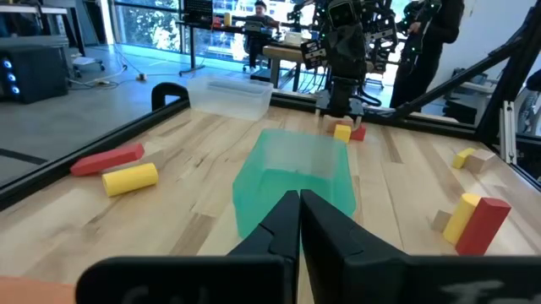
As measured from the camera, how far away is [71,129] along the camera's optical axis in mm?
2388

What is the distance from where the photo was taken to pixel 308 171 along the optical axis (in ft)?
1.463

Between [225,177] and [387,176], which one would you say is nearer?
[225,177]

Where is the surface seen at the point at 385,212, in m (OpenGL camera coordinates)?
(0.155, -0.080, -0.378)

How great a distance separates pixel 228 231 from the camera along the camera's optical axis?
31.2 centimetres

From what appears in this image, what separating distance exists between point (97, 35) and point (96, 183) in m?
5.684

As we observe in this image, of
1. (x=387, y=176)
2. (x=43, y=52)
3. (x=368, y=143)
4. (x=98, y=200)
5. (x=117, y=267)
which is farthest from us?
(x=43, y=52)

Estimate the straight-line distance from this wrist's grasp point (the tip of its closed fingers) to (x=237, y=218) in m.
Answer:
0.191

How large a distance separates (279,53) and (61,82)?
2.688 meters

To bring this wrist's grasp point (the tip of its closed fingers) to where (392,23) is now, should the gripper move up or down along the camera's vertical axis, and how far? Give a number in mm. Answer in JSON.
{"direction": "up", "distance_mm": 255}

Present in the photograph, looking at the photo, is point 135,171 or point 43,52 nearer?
point 135,171

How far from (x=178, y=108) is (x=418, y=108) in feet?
1.905

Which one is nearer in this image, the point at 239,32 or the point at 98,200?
the point at 98,200

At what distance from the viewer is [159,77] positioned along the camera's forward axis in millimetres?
4133

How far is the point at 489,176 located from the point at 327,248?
0.593m

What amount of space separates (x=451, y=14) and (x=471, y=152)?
5.107ft

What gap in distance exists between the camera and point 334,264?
0.063m

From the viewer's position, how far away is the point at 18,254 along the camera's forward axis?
25.5 cm

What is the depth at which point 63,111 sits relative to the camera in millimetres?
2708

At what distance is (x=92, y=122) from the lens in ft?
8.332

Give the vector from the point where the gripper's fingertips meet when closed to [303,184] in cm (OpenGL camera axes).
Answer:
(3.5, -2.6, -30.8)

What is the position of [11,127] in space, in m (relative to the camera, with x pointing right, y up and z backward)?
(-2.222, 0.237, -2.301)

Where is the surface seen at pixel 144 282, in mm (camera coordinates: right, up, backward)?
(-17, -17, -36)

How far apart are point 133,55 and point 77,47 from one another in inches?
38.83

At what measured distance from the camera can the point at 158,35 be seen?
4789 millimetres

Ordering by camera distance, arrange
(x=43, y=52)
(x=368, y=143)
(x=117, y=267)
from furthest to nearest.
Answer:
(x=43, y=52), (x=368, y=143), (x=117, y=267)

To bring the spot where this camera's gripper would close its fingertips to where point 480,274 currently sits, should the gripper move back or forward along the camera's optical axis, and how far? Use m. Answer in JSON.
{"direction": "back", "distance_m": 0.074}
